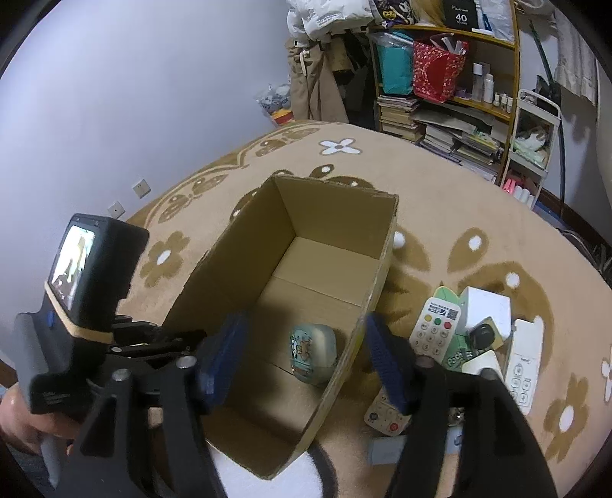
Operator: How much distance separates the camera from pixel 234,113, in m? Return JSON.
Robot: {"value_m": 1.127}
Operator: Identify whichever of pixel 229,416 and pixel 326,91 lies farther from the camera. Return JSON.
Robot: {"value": "pixel 326,91"}
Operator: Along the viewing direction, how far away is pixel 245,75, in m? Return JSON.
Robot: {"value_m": 1.017}
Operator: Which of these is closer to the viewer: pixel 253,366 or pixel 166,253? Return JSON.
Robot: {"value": "pixel 253,366"}
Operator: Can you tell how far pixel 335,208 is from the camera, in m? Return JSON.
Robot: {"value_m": 0.244}
